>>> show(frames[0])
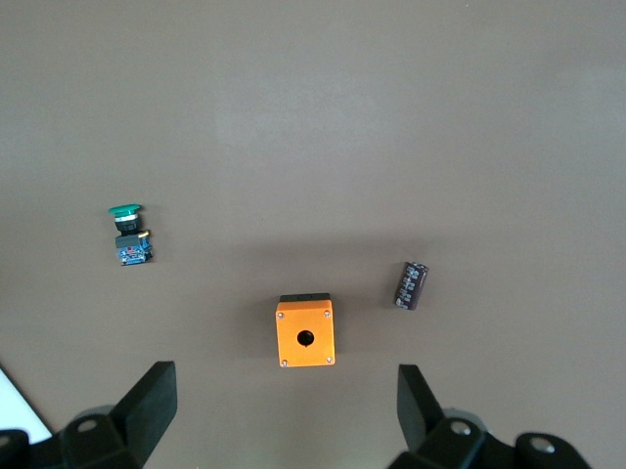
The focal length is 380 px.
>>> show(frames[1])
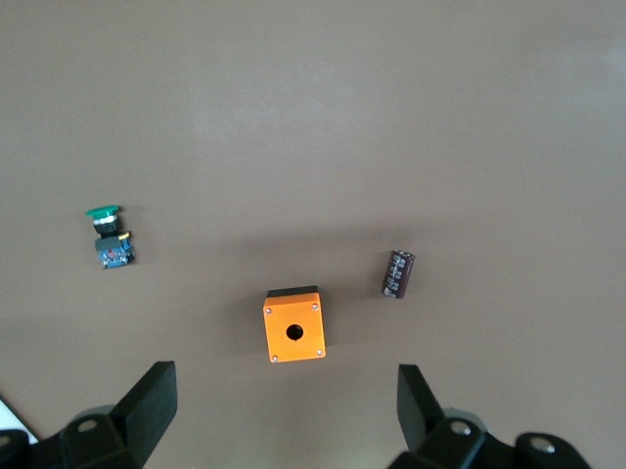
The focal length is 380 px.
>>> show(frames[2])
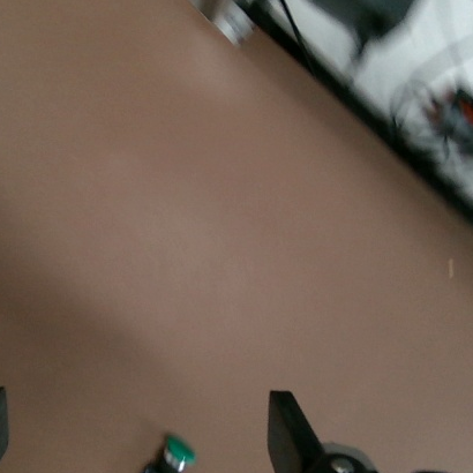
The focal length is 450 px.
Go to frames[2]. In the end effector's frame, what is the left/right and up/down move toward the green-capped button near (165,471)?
0.7 centimetres to the right, then 23.5 centimetres down
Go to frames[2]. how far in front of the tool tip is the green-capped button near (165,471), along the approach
roughly 30.5 centimetres
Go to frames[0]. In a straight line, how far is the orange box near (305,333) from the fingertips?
roughly 34.9 centimetres
